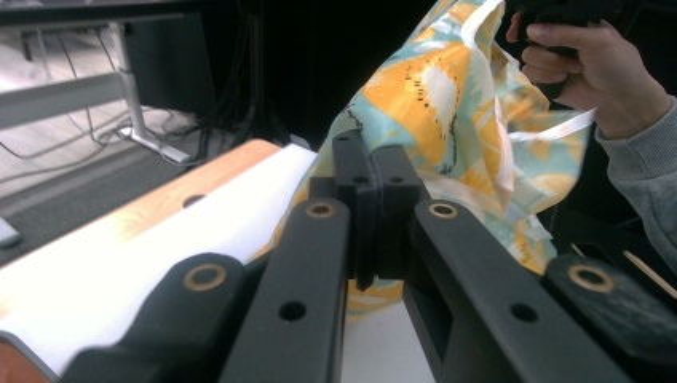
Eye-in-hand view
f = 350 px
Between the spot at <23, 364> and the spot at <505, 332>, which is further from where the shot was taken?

spot at <23, 364>

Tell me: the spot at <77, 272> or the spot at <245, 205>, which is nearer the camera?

spot at <77, 272>

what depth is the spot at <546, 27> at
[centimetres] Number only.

30.8

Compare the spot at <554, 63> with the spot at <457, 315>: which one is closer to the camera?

spot at <457, 315>

